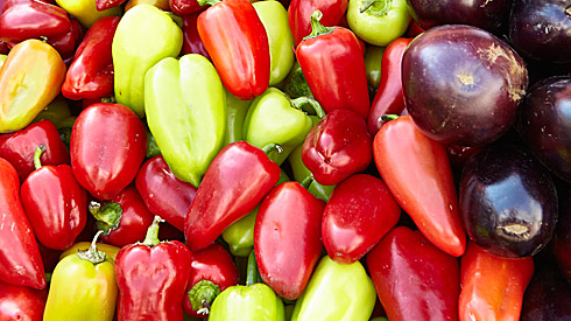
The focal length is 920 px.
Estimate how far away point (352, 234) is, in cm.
80.6
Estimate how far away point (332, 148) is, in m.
0.836
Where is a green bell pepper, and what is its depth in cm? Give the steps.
Location: (185, 113)
Endpoints: (181, 57), (194, 185)
Span in the image = √((194 - 181)² + (185 - 57)²) = 129 px
Actual span ≈ 12.6 cm
Distance from the camera = focal length × actual span / span in the image = 920 × 12.6 / 129 = 89.9 cm
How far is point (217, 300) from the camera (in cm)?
82.4
